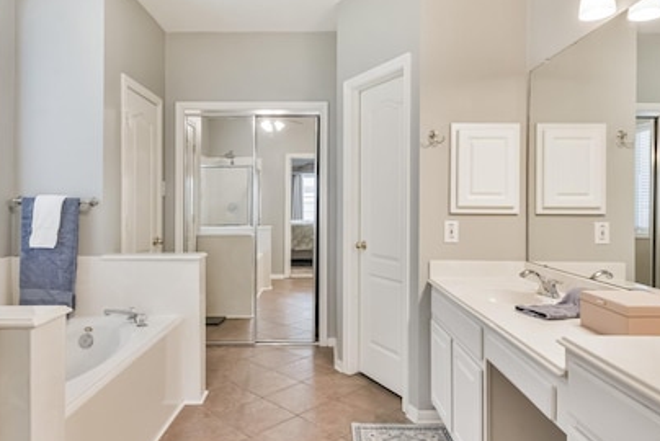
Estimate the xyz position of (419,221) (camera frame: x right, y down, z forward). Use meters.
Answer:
(0.50, 0.00, 2.37)

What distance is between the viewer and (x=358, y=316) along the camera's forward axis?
2.95 metres

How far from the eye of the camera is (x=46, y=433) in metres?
1.27

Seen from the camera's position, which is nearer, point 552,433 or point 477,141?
point 552,433

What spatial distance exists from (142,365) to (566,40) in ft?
8.61

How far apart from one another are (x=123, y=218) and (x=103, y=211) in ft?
0.68

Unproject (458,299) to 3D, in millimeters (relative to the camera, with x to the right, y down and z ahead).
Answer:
(568, 350, 1870)

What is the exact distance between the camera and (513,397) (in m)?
1.62

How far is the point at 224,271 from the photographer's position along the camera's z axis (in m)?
3.74

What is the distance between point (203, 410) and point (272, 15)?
2862 mm

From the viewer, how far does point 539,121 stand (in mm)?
2213

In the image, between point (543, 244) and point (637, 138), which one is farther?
point (543, 244)

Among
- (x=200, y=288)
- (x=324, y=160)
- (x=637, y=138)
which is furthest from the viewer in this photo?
(x=324, y=160)

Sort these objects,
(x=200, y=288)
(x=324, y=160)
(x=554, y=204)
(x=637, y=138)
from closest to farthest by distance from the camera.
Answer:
1. (x=637, y=138)
2. (x=554, y=204)
3. (x=200, y=288)
4. (x=324, y=160)

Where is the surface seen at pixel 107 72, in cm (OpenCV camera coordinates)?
(-138, -91, 246)

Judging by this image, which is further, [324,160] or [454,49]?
[324,160]

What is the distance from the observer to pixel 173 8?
3.03 m

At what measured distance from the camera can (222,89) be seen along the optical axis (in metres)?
3.48

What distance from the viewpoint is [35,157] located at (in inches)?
96.0

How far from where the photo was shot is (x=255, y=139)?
361 centimetres

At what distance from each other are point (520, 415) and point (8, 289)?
9.20 feet

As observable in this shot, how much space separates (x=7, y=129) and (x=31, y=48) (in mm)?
523

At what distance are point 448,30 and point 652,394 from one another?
207 centimetres
